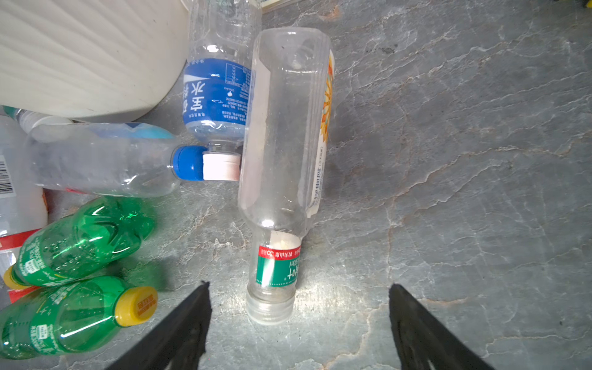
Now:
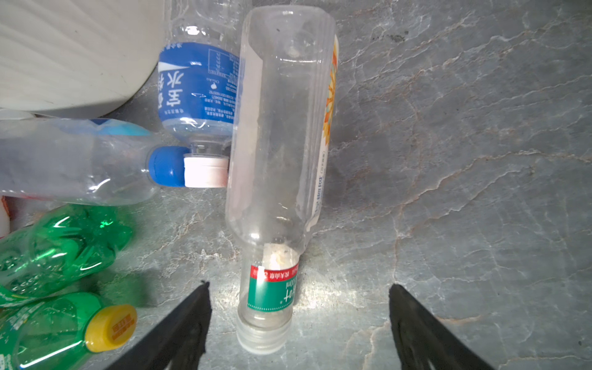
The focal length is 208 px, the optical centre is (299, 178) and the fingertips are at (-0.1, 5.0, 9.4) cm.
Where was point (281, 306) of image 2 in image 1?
[285, 283]
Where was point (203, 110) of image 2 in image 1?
[220, 114]
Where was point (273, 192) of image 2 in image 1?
[278, 183]
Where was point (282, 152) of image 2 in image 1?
[287, 148]
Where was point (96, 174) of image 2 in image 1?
[130, 168]
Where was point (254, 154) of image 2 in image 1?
[263, 149]
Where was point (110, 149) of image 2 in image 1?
[139, 150]
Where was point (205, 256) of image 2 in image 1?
[218, 244]
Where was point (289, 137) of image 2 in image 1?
[292, 136]
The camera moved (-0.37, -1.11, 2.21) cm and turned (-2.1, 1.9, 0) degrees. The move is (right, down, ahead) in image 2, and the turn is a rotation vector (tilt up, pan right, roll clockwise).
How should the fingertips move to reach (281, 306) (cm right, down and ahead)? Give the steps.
Same point in image 1: (285, 283)
Lens distortion: small
Corrected for the turn = (285, 283) rotated by (2.1, -1.9, 0) degrees = (278, 274)
Disparity in y = 274 − 306 = -32 px
Pixels from centre = 274 − 178 = 96 px
Depth = (focal length × move down − pixels from centre × move ahead) ÷ disparity = (208 × (-1.11) − 96 × 2.21) ÷ (-32) = (-230.88 − 212.16) ÷ (-32) = -443.04 ÷ (-32) = 13.8 cm
Right of the camera ≈ -1.2 cm
Down from the camera ≈ 8.0 cm
Offset = (right, down, depth) − fingertips = (-1.2, 8.0, 13.8) − (-0.1, 5.0, 9.4) = (-1.1, 3.0, 4.4) cm
Between the fingers? no
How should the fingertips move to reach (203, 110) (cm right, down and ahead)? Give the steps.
Same point in image 1: (220, 114)
Lens distortion: small
Corrected for the turn = (220, 114) rotated by (2.1, -1.9, 0) degrees = (211, 105)
Disparity in x = 211 − 203 = 8 px, too small to triangulate
Estimated depth ≈ 13.4 cm
Right of the camera ≈ -6.2 cm
Down from the camera ≈ -4.1 cm
Offset = (right, down, depth) − fingertips = (-6.2, -4.1, 13.4) − (-0.1, 5.0, 9.4) = (-6.1, -9.1, 4.0) cm
Between the fingers? no
